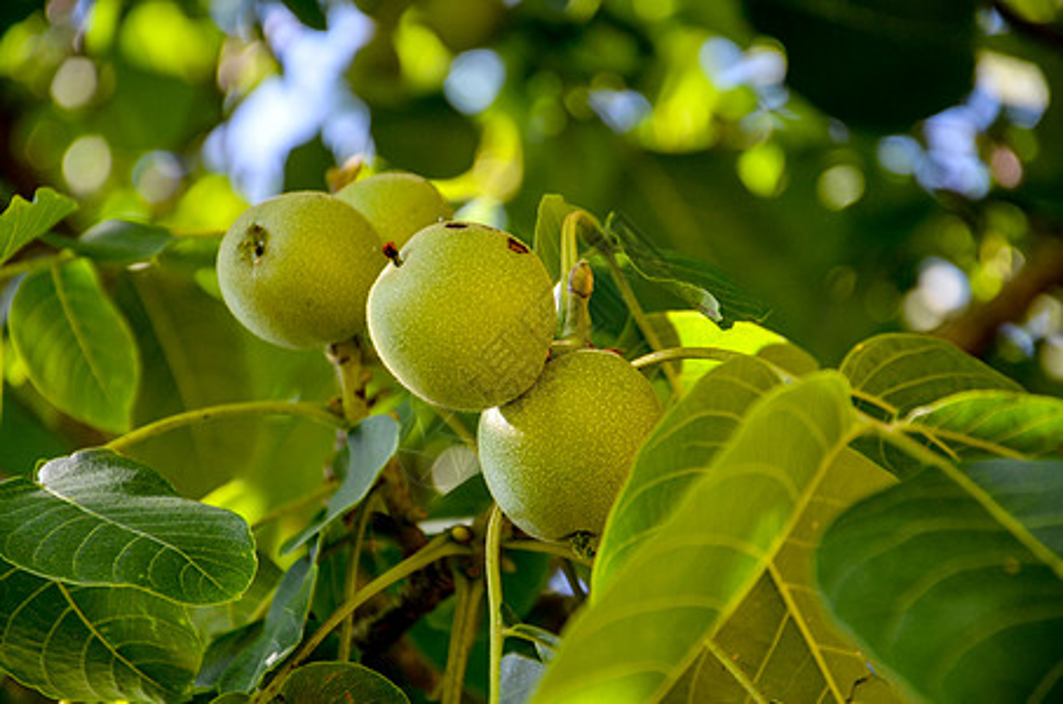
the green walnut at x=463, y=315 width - 0.041 m.
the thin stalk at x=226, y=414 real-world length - 0.061 m.
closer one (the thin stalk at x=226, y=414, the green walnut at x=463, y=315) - The green walnut.
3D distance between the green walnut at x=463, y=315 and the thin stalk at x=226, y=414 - 0.098 m.
